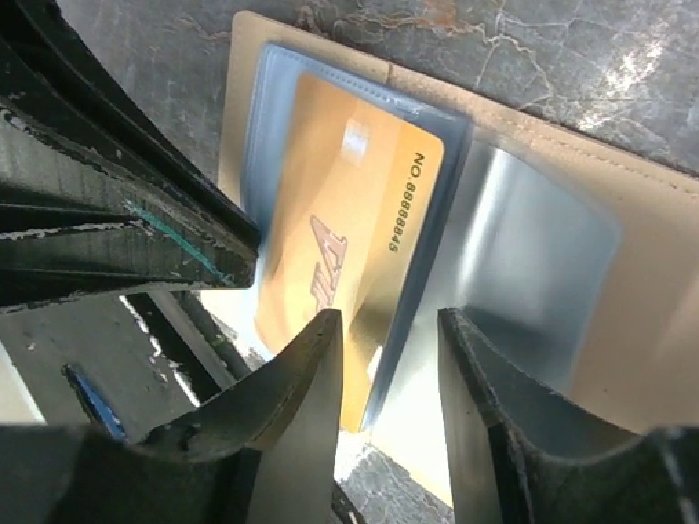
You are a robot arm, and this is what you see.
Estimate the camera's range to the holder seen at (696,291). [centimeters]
The depth is 11.4cm.
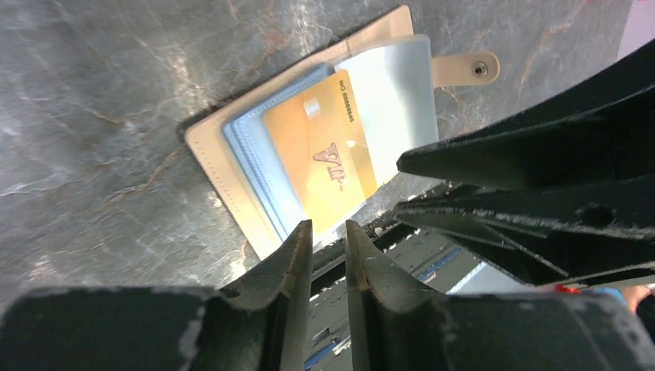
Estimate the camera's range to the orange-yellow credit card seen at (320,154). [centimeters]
The depth is 18.7cm.
